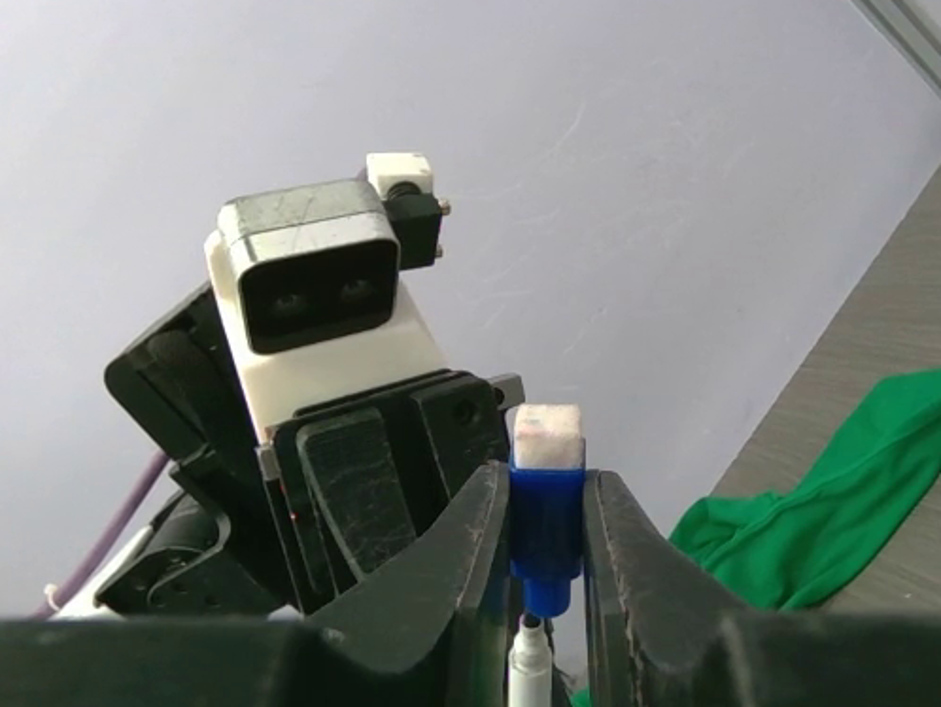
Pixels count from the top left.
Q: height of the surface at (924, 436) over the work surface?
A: 20 mm.
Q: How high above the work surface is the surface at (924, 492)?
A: 0 mm.
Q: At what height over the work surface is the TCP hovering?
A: 324 mm.
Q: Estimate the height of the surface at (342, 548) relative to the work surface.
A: 333 mm.
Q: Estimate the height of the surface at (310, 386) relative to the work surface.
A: 363 mm.
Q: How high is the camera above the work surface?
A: 375 mm.
